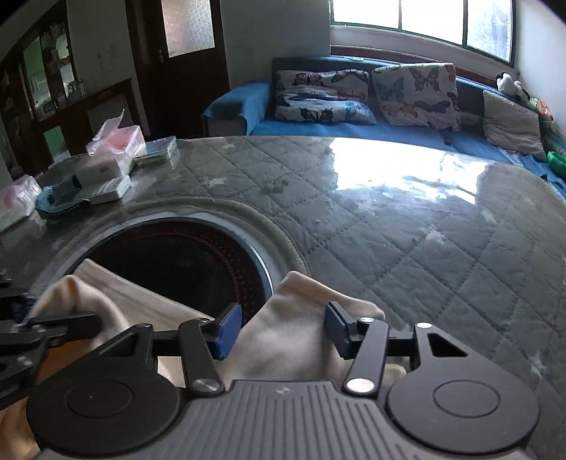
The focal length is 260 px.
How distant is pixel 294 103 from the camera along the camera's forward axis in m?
1.383

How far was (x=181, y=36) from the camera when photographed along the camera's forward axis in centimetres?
169.0

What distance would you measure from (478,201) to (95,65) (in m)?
2.913

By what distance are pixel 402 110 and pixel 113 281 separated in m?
1.728

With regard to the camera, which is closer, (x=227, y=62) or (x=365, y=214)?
(x=365, y=214)

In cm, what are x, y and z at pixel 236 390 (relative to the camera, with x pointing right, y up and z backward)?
(-1.0, -3.3, -5.2)

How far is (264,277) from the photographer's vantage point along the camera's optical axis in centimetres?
20.3

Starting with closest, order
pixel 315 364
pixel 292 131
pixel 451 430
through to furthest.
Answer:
pixel 451 430 < pixel 315 364 < pixel 292 131

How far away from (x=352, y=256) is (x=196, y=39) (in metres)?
2.518

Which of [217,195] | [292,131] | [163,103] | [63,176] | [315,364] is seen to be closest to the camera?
[315,364]

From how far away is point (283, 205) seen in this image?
0.869 ft

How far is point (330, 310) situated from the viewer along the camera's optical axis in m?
0.129

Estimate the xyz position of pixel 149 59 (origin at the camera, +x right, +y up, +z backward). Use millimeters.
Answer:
(-1198, 1673, -1703)

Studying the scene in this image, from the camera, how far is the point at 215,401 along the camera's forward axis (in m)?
0.048

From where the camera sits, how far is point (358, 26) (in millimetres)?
1677

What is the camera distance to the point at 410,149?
1.180 feet

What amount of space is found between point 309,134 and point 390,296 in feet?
3.887

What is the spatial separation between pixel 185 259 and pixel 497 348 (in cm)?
26.6

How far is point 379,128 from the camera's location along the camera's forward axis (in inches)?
51.42

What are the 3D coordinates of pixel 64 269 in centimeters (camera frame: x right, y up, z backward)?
(-24.2, -2.7, -21.7)

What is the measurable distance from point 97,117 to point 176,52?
947mm

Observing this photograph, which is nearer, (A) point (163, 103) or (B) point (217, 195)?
(B) point (217, 195)

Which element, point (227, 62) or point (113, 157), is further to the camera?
point (227, 62)
